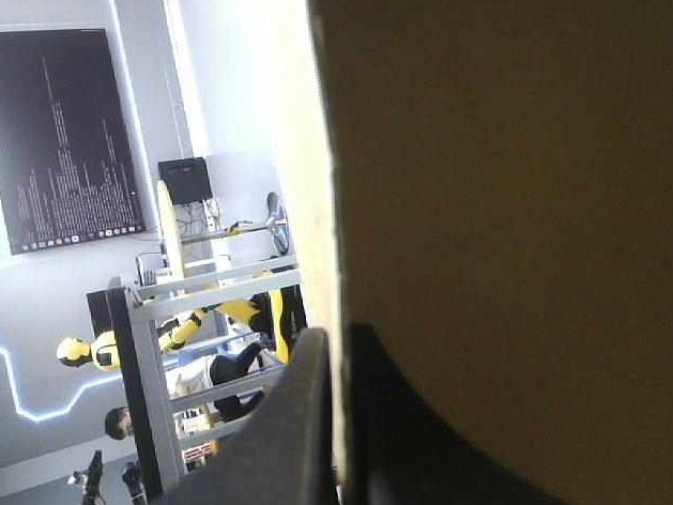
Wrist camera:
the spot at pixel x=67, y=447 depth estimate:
5.3 metres.
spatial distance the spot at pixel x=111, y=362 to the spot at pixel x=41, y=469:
2.3 metres.
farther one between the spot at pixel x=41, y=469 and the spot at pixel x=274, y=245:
The spot at pixel x=41, y=469.
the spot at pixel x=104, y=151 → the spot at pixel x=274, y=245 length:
2.4 metres.
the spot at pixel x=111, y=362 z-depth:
3.7 metres.
